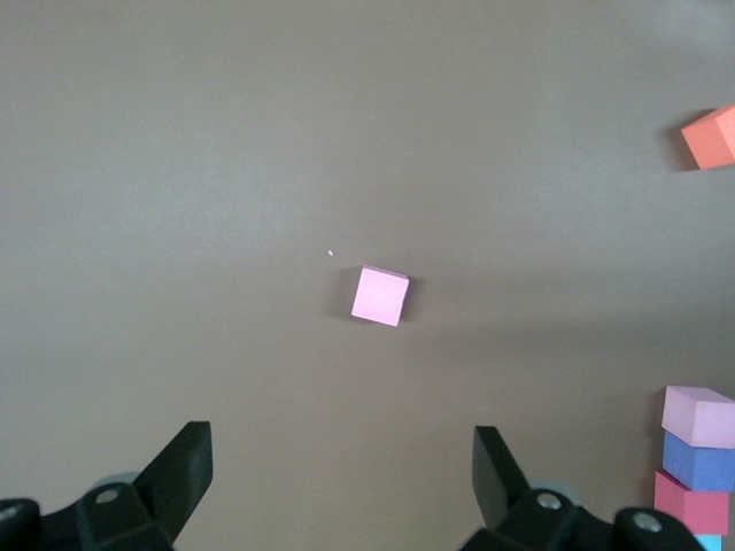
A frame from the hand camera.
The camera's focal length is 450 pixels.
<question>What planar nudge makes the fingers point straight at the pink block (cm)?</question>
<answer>right by 2.2; up by 0.7</answer>
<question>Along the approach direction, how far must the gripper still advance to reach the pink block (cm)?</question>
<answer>40.1</answer>
